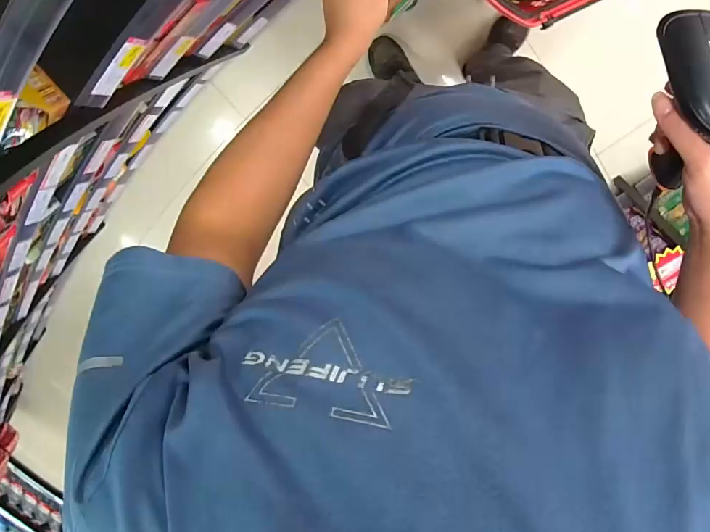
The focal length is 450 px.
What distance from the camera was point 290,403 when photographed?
173 mm

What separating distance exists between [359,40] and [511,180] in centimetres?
22.4

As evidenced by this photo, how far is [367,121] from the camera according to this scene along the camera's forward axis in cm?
38.6

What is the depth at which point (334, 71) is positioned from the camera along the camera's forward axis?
0.40 meters

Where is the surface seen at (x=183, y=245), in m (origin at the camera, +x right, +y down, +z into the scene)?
(-0.145, -0.016, 0.355)

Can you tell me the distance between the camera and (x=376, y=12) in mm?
391

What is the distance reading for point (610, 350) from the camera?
0.632 feet

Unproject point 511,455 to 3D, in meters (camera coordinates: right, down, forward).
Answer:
(0.058, 0.075, 0.155)

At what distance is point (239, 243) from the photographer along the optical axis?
1.156 ft

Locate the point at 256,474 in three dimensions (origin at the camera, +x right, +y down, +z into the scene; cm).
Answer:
(-4.0, 7.5, 14.9)

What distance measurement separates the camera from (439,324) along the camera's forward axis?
0.20m

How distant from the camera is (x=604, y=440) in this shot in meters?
0.16

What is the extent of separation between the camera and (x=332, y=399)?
173 mm
